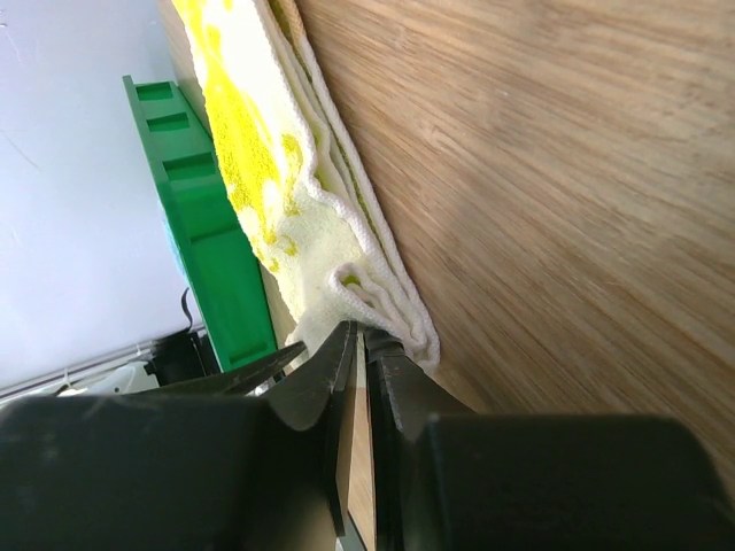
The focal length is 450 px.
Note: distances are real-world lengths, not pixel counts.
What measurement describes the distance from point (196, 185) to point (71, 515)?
1.152ft

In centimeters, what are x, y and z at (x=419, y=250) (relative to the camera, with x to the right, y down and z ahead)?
(1.4, -0.7, 12.3)

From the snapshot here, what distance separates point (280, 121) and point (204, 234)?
231 mm

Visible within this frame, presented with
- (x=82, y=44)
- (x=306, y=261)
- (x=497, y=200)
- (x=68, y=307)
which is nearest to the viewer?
(x=497, y=200)

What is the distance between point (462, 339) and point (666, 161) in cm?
7.0

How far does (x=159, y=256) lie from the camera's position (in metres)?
0.792

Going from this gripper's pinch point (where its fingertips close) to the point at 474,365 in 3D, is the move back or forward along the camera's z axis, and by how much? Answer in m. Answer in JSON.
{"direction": "back", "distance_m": 0.034}

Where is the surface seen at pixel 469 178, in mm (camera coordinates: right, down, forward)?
(21, -20, 93)

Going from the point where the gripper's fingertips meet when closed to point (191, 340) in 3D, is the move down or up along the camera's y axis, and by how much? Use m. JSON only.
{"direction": "down", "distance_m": 0.064}

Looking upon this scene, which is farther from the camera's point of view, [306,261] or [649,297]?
[306,261]

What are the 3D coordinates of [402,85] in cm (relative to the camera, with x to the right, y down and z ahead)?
(0.8, -4.4, 10.5)

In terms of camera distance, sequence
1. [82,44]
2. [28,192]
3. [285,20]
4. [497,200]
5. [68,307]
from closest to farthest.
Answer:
1. [497,200]
2. [285,20]
3. [82,44]
4. [28,192]
5. [68,307]

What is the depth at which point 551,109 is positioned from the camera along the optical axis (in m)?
0.069

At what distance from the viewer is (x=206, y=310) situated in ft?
1.315

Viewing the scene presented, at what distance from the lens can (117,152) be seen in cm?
65.4

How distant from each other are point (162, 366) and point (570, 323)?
52.8 centimetres

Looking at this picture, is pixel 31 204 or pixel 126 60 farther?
pixel 31 204

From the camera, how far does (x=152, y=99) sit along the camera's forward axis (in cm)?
51.3

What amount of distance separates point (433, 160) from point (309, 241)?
0.079 m

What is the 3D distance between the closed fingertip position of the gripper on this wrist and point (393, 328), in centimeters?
2.4

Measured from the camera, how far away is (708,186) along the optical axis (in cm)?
5.2

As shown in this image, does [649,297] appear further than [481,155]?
No

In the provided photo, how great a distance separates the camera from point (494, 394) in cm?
11.0

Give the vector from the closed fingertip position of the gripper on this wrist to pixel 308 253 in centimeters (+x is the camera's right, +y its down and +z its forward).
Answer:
(-2.1, -2.7, 2.9)

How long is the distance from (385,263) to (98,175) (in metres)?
0.681

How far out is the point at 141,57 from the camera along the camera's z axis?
59.6cm

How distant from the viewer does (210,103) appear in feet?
0.727
